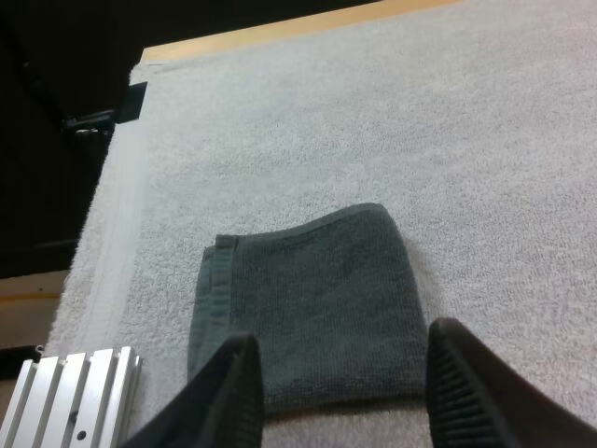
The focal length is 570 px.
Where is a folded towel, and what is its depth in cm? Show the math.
Location: (309, 309)
Endpoints: (191, 327), (418, 296)
Span in the image = √((418 - 191)² + (327 - 296)²) = 229 px
True span ≈ 14.2 cm
Distance = focal length × true span / span in the image = 570 × 14.2 / 229 = 35.3 cm
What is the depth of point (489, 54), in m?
0.503
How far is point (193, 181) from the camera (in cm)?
45.6
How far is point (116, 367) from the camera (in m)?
0.357
